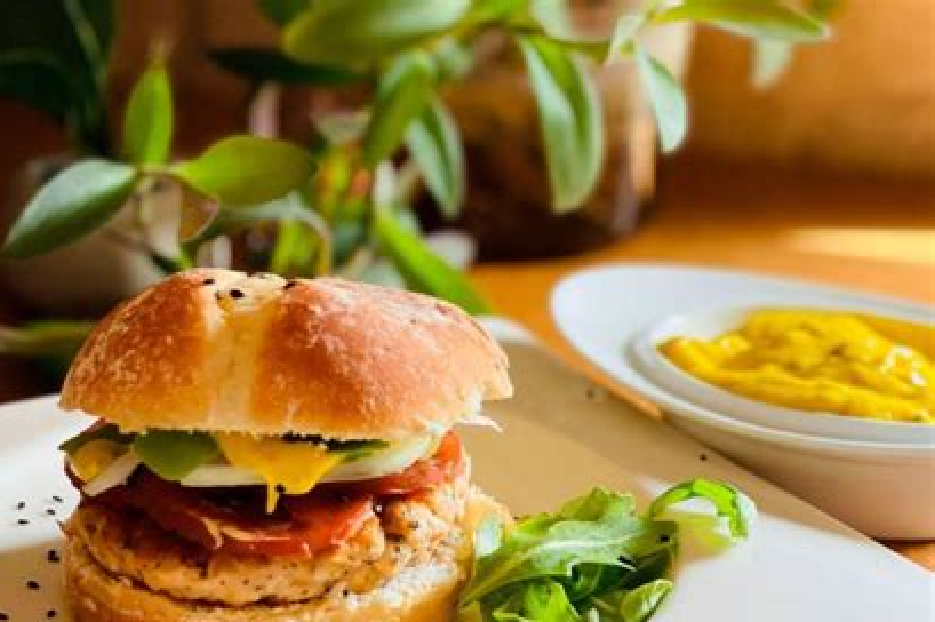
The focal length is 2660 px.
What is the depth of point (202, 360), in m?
0.609
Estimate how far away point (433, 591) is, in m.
0.626
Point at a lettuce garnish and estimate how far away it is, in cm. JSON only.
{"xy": [588, 570], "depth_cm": 63.0}
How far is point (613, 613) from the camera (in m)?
0.613
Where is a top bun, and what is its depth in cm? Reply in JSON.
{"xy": [286, 357], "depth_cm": 60.7}
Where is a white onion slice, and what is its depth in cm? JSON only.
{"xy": [337, 474], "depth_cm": 62.1}
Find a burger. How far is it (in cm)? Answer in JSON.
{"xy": [273, 472], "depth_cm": 60.4}
